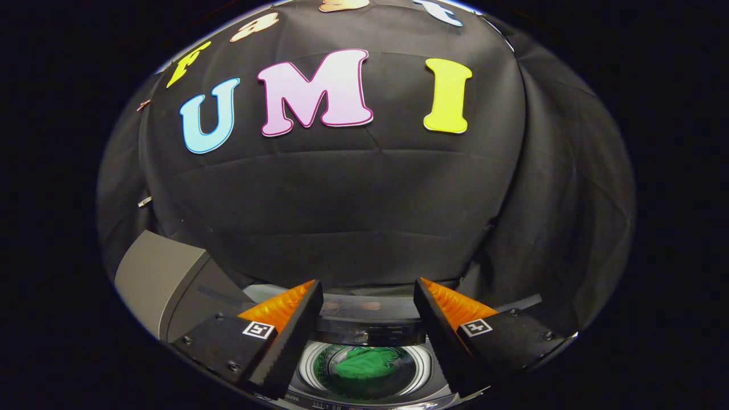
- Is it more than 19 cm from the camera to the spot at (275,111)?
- Yes
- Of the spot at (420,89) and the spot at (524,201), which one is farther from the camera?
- The spot at (524,201) is further.
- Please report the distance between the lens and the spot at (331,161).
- Roughly 53.7 cm from the viewpoint.
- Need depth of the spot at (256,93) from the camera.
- 39.1 cm from the camera.
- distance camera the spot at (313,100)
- 42.4 cm from the camera.
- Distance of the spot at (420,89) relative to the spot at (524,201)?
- The distance is about 58.4 cm.
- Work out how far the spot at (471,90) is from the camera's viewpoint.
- The camera is 37.7 cm from the spot at (471,90).
